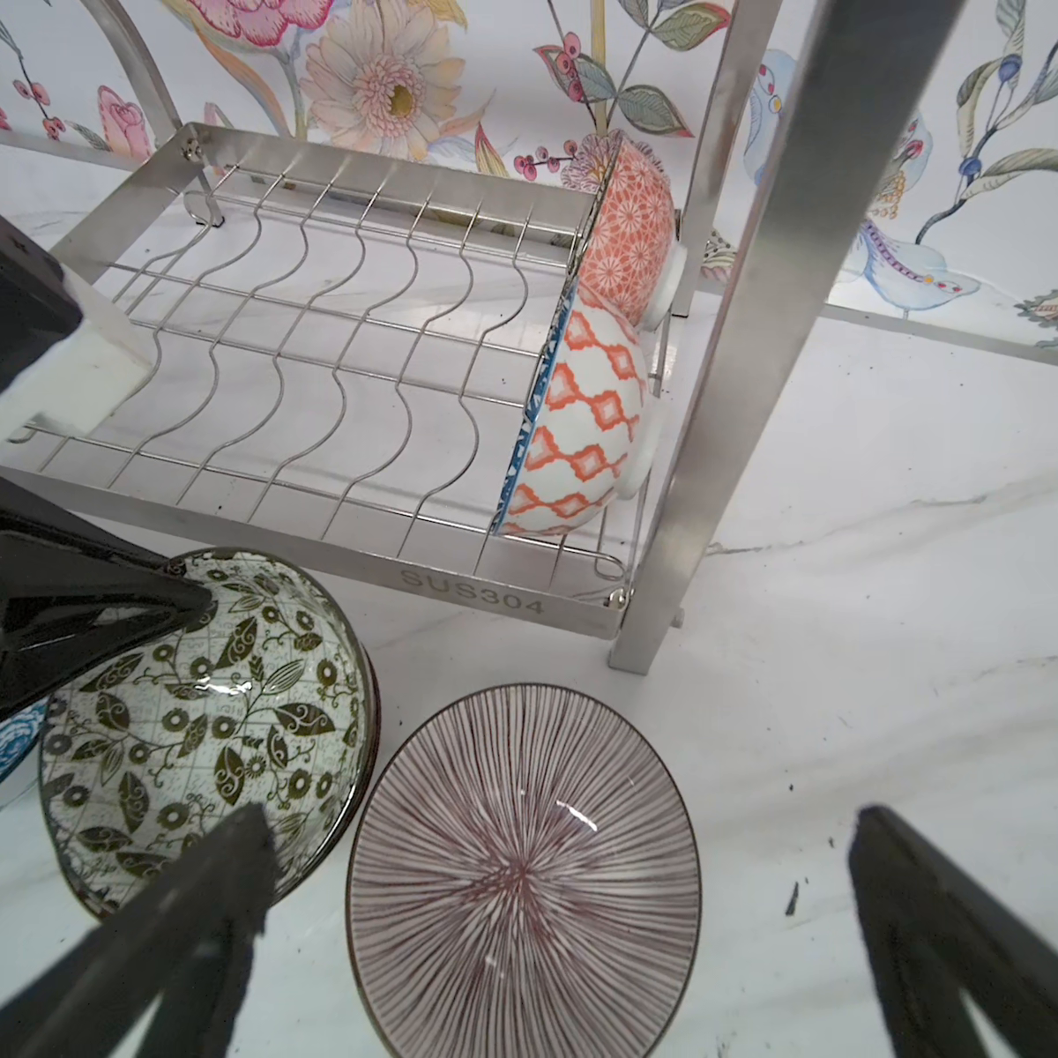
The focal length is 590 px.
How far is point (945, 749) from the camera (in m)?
0.29
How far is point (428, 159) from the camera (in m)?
0.49
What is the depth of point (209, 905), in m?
0.08
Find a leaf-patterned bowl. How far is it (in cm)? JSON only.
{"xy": [234, 714], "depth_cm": 24.8}
